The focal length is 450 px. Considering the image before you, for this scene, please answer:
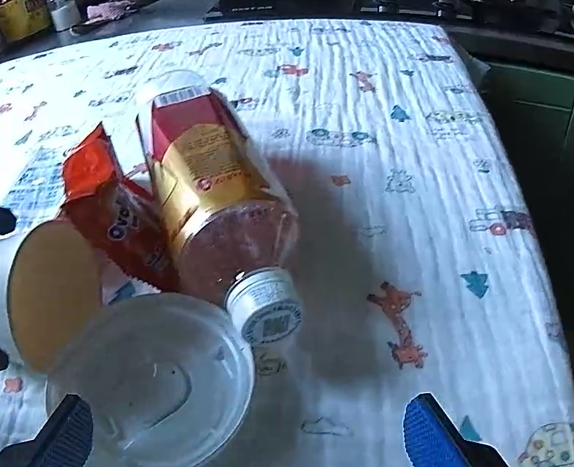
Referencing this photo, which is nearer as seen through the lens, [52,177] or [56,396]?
[56,396]

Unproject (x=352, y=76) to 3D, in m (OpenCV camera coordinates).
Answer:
(0.068, -0.161, 0.438)

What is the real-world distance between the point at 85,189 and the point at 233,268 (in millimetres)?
81

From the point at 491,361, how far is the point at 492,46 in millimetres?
599

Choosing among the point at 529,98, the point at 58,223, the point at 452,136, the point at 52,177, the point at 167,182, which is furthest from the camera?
the point at 529,98

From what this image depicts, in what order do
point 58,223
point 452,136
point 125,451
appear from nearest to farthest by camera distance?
point 125,451 → point 58,223 → point 452,136

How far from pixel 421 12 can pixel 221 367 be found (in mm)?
709

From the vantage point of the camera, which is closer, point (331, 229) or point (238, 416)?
point (238, 416)

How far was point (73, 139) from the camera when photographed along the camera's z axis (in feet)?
1.275

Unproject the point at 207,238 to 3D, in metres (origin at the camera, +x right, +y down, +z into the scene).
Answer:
(-0.034, 0.002, 0.192)

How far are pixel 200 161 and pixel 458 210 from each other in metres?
0.165

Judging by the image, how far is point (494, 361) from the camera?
0.195m

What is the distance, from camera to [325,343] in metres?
0.210

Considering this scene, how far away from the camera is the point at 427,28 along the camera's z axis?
562 mm

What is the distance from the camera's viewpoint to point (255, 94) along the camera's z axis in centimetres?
41.6

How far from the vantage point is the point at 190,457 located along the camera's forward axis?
0.156m

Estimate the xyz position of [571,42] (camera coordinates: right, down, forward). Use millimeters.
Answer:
(501, -343, 621)

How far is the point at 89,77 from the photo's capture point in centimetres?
52.0

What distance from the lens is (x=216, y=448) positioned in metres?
0.158

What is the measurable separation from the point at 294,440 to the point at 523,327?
0.131 meters

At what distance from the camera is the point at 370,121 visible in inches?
14.41

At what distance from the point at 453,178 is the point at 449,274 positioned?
0.303 ft

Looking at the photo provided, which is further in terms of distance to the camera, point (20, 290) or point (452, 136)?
point (452, 136)
